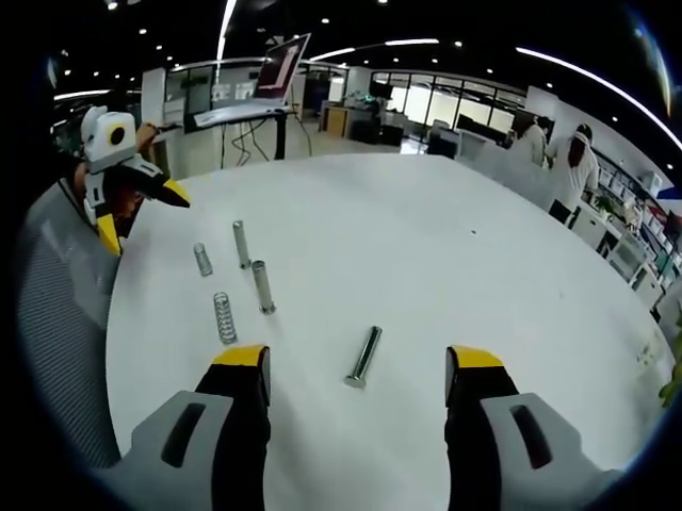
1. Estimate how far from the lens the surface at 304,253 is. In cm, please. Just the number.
28.0
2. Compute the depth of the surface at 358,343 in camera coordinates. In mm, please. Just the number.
190
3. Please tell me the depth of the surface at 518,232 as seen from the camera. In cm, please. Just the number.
43.5
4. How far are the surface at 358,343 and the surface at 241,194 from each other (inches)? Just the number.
14.2
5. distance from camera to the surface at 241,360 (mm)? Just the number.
81
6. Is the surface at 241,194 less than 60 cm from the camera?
Yes.
